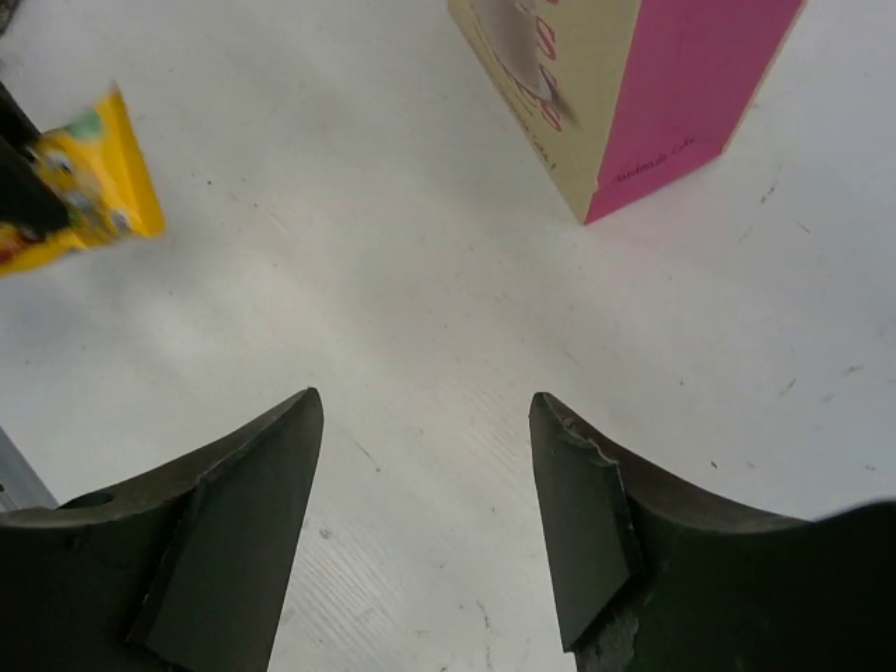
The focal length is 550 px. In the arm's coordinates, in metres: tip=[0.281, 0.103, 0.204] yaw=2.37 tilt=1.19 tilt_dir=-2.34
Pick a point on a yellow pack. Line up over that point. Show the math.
Yellow pack: pixel (88, 160)
Where the gripper would land: (444, 465)
Offset right in the picture ≈ -0.150 m
Offset up in the picture ≈ 0.115 m
Picture right, in the arm's axes = (cos(yaw), sin(yaw)) = (cos(2.37), sin(2.37)) = (-0.717, 0.697)
Picture up, in the arm's axes = (-sin(yaw), cos(yaw)) = (-0.697, -0.717)
Move = offset right · picture right + offset up · picture up = -0.150 · (-0.717, 0.697) + 0.115 · (-0.697, -0.717) = (0.027, -0.187) m
New position = tip + move = (0.281, 0.103) + (0.027, -0.187) = (0.308, -0.084) m
Length of the move = √(0.027² + (-0.187)²) = 0.189 m
Lined up before moving (within 0.02 m)? 0.189 ≥ 0.02, so no
